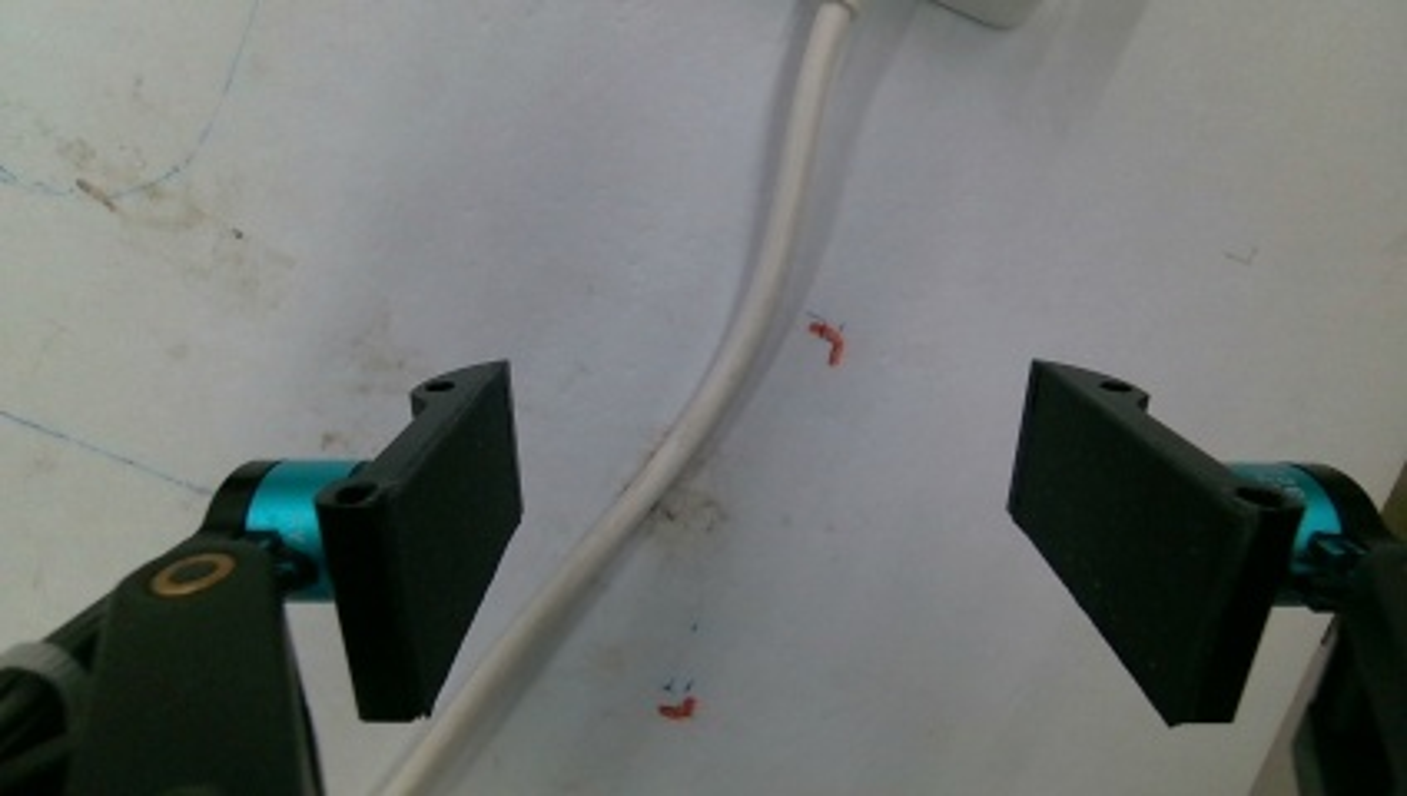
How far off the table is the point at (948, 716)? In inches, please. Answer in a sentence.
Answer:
It's 0.0 inches up.
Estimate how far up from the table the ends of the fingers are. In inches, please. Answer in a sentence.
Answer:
The drop is 2.3 inches.
